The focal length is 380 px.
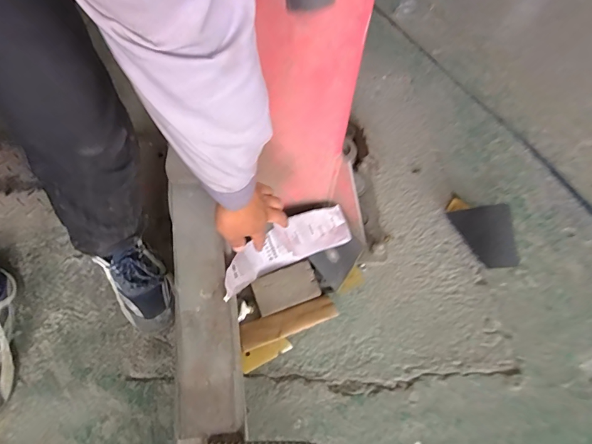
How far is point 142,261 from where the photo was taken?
0.71 meters

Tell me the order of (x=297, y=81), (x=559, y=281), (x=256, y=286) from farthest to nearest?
1. (x=559, y=281)
2. (x=256, y=286)
3. (x=297, y=81)

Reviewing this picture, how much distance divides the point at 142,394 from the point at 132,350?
8.2cm

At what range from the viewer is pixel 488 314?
0.79 metres

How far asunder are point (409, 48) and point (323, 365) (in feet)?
3.78

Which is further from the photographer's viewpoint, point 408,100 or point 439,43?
point 439,43

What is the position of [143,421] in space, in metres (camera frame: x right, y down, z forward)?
(-0.253, 0.331, 0.634)

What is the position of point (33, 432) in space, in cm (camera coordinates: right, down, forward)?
(-42.8, 34.3, 62.4)

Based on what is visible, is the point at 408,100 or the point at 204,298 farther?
the point at 408,100

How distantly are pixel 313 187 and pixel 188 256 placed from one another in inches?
10.95

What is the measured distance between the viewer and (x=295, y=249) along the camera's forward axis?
0.77m

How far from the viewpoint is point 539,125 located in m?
1.14

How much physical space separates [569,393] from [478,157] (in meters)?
0.61

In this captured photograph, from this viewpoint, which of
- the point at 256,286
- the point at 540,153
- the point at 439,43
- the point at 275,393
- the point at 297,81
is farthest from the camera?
the point at 439,43

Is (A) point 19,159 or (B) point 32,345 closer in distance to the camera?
(B) point 32,345

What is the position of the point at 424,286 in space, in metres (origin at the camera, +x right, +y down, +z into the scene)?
(0.279, 0.139, 0.828)

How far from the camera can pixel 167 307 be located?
71.0 centimetres

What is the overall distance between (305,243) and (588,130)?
3.242ft

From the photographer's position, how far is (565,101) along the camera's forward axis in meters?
1.25

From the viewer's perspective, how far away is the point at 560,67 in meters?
1.28

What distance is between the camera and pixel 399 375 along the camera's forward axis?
709mm

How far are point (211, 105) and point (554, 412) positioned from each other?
78.4 centimetres

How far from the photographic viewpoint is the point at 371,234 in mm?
875
